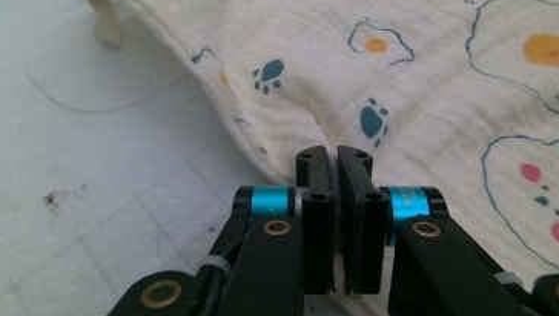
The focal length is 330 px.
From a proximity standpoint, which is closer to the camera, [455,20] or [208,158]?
[208,158]

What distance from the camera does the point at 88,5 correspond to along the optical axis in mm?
155

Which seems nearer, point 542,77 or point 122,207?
point 122,207

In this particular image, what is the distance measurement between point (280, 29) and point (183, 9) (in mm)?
42

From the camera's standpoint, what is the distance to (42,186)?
11.3 cm

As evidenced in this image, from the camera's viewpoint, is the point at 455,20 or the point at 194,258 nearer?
the point at 194,258

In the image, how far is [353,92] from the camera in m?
0.119

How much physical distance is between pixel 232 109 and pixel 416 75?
0.083 metres

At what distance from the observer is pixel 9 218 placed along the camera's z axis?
0.107 metres

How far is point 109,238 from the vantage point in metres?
0.105

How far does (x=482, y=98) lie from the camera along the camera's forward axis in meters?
0.136

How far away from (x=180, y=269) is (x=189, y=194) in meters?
0.024

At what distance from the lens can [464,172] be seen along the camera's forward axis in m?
0.119

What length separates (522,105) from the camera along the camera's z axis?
0.135 metres

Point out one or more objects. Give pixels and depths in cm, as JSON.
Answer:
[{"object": "cloth", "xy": [435, 75], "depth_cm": 14.1}]

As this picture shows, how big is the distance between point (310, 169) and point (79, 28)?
0.126 metres

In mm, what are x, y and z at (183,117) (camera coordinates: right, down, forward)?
(-36, -15, 127)

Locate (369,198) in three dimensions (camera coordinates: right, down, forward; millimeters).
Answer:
(21, 10, 77)
